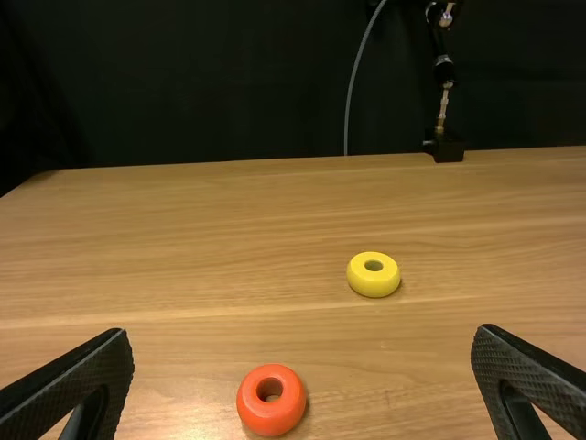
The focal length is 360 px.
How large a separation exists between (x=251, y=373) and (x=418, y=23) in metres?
0.619

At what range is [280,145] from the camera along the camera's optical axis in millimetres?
709

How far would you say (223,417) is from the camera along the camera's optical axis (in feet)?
0.741

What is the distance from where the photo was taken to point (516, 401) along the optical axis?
0.217 feet

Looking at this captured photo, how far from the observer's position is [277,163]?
1.938ft

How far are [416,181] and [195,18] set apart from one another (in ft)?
1.455

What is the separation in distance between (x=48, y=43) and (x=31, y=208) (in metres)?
0.306

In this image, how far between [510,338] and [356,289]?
9.78 inches

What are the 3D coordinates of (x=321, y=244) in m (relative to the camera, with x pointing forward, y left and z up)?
(0.389, -0.028, -0.028)

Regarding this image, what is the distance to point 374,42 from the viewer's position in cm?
62.0

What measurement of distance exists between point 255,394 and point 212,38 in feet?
1.897

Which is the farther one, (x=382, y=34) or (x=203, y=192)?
(x=382, y=34)

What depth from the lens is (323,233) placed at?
40.8 cm

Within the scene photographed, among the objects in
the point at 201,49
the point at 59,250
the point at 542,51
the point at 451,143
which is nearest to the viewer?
the point at 59,250

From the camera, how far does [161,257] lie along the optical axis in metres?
0.377

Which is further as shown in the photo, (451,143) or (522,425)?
(451,143)

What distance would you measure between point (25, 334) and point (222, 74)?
1.642ft

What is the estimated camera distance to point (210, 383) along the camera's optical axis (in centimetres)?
24.8

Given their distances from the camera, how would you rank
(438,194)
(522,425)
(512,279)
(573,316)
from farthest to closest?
1. (438,194)
2. (512,279)
3. (573,316)
4. (522,425)

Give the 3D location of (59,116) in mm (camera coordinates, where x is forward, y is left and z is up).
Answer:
(655, 436, 187)

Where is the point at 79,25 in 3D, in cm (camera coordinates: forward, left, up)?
(58.2, 35.6, 31.7)

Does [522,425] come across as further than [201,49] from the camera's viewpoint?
No

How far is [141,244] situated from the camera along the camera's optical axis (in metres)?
0.399
